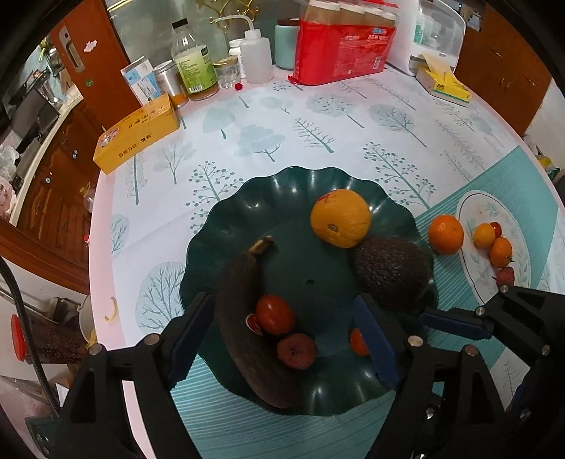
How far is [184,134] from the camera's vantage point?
12.62 inches

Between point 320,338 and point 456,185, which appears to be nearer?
point 320,338

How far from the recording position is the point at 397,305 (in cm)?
14.8

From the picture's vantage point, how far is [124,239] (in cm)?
24.3

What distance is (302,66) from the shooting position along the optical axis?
31.5 centimetres

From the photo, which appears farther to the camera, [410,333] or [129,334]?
[129,334]

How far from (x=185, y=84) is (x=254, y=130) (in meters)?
0.218

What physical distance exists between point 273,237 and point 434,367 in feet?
0.600

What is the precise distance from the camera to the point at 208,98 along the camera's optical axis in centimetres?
37.1

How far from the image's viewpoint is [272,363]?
0.146 meters

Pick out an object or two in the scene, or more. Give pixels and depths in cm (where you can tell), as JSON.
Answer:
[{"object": "tangerine", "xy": [446, 235], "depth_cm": 17.8}, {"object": "dark green scalloped plate", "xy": [226, 226], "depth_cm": 21.5}, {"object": "blackened banana", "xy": [244, 339], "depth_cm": 15.1}, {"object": "dark lychee", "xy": [296, 351], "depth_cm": 15.1}, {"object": "white floral plate", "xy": [470, 212]}, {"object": "avocado", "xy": [392, 272], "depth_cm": 14.4}]

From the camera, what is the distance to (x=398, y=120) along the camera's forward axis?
299mm

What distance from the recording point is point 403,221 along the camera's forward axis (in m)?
0.197

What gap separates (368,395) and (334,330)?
6.9cm

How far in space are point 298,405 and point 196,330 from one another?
11.8 cm

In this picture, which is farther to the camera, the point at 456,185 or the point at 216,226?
the point at 456,185

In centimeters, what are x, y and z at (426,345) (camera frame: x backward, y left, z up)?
(-6.5, -5.7, -4.2)

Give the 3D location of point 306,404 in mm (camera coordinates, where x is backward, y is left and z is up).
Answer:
(-138, -21, -134)
